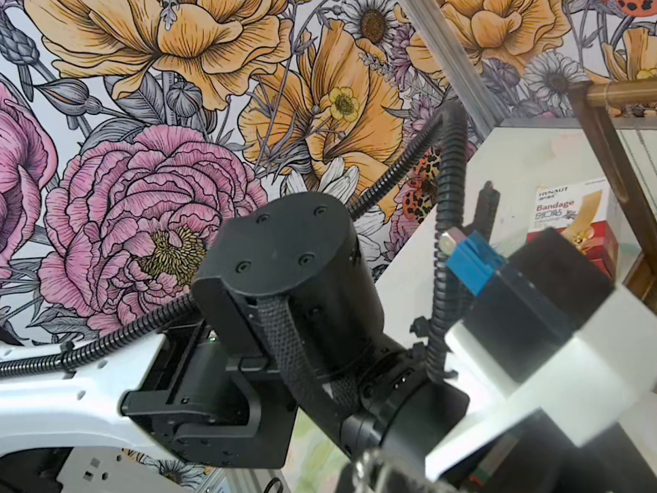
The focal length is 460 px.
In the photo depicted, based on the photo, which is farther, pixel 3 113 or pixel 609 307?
pixel 3 113

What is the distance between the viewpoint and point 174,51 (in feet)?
2.286

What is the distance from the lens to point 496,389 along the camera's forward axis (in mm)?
129

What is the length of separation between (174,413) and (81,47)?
0.588 m

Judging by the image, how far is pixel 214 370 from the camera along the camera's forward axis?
254 millimetres

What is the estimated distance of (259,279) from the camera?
188 millimetres

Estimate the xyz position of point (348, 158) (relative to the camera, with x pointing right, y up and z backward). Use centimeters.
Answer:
(4.0, 15.4, -84.5)

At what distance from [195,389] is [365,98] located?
682 mm

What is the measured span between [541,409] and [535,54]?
75.8 cm

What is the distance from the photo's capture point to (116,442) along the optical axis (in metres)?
0.286

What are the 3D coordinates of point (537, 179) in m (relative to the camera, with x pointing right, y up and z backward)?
(0.343, 0.101, -0.712)

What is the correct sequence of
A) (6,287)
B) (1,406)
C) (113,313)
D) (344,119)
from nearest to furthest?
1. (1,406)
2. (6,287)
3. (113,313)
4. (344,119)

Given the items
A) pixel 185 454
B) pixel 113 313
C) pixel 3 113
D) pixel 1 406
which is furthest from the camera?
pixel 113 313

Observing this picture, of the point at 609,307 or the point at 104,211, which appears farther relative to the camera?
the point at 104,211

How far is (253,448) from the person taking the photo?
0.238m

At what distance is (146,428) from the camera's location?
0.263m

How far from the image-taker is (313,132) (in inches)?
31.84

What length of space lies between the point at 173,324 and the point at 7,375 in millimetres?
128

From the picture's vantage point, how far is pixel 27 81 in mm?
638

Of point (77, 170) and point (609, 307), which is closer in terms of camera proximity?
point (609, 307)

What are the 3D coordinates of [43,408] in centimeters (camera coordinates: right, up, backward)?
(-16.8, -8.9, -29.6)

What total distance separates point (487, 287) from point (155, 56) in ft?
2.277

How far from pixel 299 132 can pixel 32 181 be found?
0.392 metres
